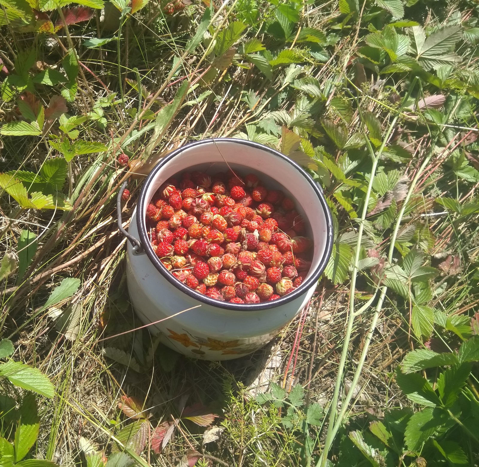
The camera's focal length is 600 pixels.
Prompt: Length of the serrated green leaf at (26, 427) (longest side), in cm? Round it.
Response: It measures roughly 5 cm.

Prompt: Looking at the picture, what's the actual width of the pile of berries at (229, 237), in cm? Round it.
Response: Close to 13 cm.

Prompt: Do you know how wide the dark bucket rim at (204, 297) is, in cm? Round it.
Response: 13 cm

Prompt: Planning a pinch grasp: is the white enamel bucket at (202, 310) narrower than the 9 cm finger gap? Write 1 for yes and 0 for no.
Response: 0

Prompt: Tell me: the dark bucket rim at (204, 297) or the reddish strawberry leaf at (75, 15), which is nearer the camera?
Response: That would be the dark bucket rim.

